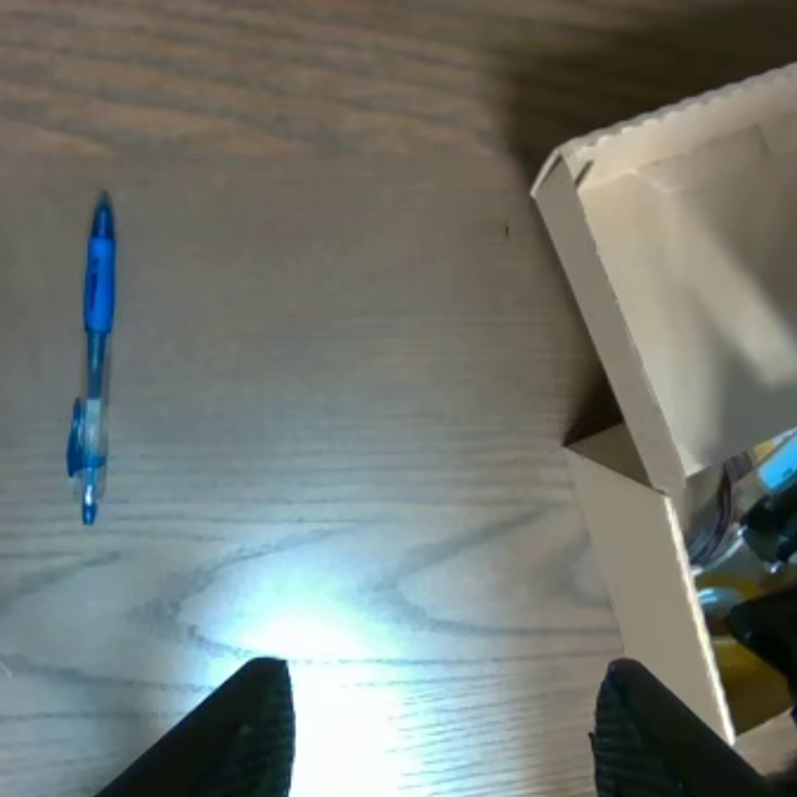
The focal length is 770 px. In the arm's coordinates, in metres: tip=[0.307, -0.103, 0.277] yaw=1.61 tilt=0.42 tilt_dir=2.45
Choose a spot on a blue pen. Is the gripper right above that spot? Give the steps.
Blue pen: pixel (88, 424)
Spot straight below the gripper: (264, 409)
Gap right in the picture ≈ -0.078 m
Gap up in the picture ≈ -0.005 m
Picture right, in the arm's axes = (cos(yaw), sin(yaw)) = (cos(1.61), sin(1.61)) = (-0.039, 0.999)
Picture up, in the arm's axes = (-sin(yaw), cos(yaw)) = (-0.999, -0.039)
Move = gap right · picture right + gap up · picture up = -0.078 · (-0.039, 0.999) + (-0.005) · (-0.999, -0.039) = (0.008, -0.078) m
New position = tip + move = (0.307, -0.103) + (0.008, -0.078) = (0.315, -0.181) m
Length of the move = √(0.008² + (-0.078)²) = 0.078 m
Lined up (within 0.02 m)? 0.078 ≥ 0.02, so no
